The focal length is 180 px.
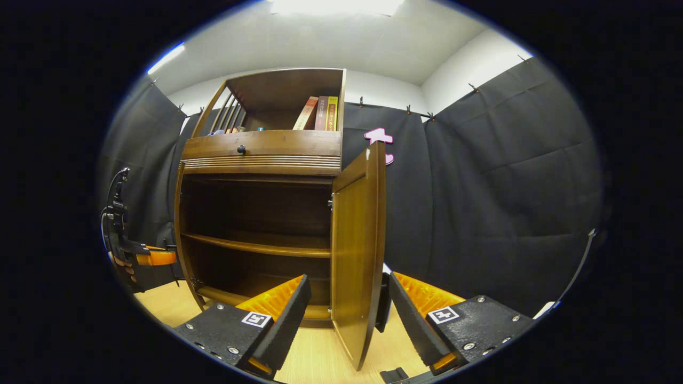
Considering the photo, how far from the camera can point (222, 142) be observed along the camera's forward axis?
1.154 ft

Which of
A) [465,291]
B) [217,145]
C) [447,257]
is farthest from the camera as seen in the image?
[447,257]

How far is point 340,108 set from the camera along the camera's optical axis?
477 millimetres

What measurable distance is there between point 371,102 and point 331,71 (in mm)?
513

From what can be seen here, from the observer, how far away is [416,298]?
92 millimetres

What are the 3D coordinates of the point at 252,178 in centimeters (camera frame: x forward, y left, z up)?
(35.3, 20.8, 4.5)

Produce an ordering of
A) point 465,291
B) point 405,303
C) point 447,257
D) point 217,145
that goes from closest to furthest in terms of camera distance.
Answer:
point 405,303 < point 217,145 < point 465,291 < point 447,257

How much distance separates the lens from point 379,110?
895mm

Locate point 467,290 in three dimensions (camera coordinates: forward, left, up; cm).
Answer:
(50.2, -55.7, -48.0)

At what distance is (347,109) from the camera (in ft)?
2.85

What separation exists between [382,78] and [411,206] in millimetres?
1561

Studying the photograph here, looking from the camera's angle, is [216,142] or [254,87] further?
[254,87]

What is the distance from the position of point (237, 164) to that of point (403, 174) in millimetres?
749

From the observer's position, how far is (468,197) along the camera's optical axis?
0.62m

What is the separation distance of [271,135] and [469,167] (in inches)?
31.48

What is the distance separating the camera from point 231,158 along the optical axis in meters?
0.34

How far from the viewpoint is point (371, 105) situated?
0.90 meters

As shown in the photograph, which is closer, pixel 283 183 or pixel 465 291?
pixel 283 183

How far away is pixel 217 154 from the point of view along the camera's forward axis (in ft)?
1.12

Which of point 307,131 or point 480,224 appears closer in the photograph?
point 307,131

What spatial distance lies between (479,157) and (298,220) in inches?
32.82

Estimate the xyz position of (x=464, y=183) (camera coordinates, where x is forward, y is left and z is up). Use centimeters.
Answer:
(65.1, -56.5, 6.9)

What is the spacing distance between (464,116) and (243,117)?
1.14 meters
